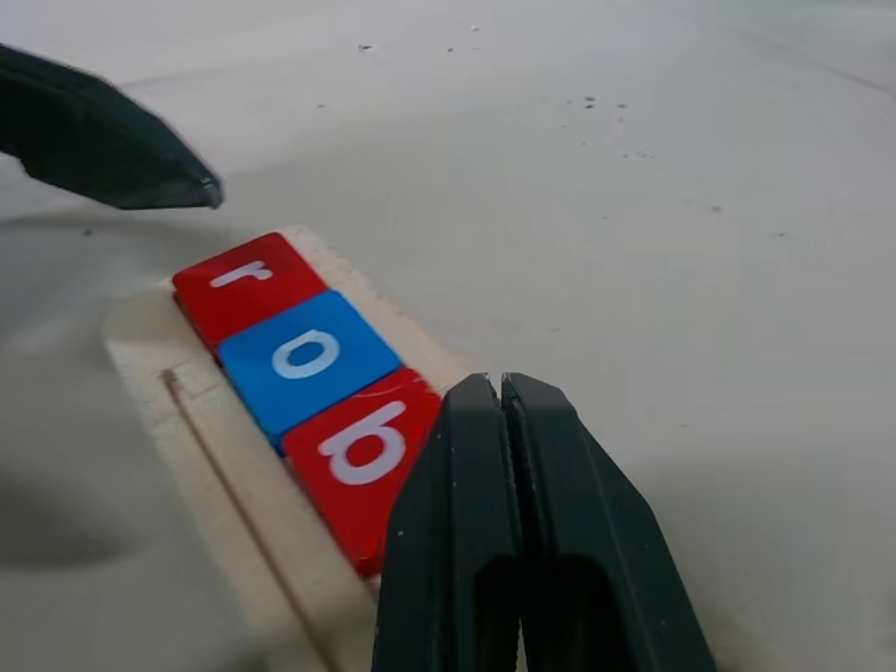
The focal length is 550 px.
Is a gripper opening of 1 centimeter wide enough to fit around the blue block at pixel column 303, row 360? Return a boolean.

False

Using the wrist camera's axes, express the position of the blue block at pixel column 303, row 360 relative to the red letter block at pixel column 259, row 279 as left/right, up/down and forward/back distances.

Right: 1.5 centimeters; down: 1.9 centimeters; back: 1.8 centimeters.

